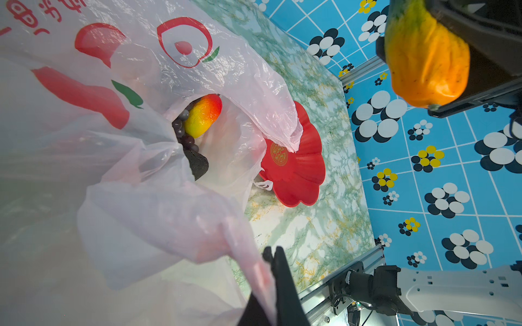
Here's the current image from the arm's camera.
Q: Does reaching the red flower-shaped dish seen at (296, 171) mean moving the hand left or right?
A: Right.
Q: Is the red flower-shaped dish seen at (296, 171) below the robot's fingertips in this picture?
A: No.
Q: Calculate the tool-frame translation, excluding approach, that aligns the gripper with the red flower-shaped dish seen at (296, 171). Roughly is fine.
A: Right: 7 cm, then down: 17 cm.
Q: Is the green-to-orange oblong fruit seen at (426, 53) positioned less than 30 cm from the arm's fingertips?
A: Yes.
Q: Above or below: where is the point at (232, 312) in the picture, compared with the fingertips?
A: Below.
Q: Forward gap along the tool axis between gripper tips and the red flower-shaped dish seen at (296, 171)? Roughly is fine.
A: 35 cm.
